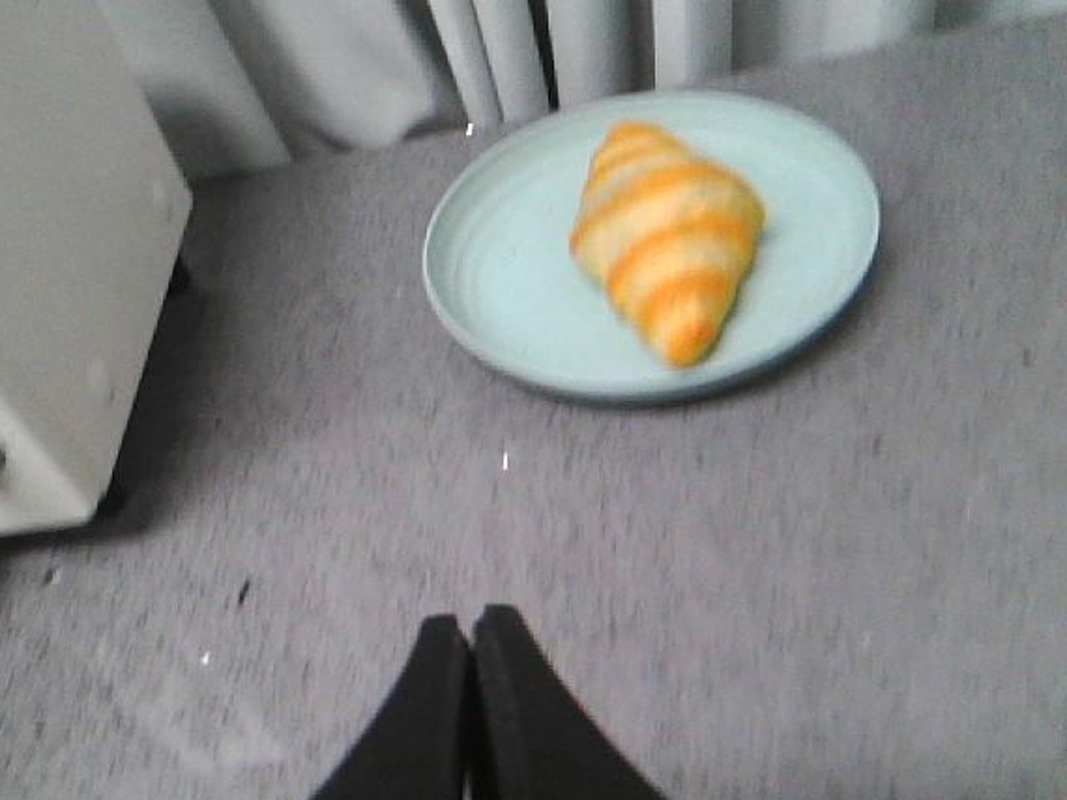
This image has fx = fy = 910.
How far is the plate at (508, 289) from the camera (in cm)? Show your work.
Physical size ≈ 19.6 cm
Opposite edges: (423, 246), (875, 246)
Size in pixels = 875 − 423 = 452 px
Distance from the camera = focal length × physical size / size in pixels = 910 × 19.6 / 452 = 39.5 cm
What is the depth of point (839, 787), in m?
0.27
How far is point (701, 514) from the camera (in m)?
0.34
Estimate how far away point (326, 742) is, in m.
0.31
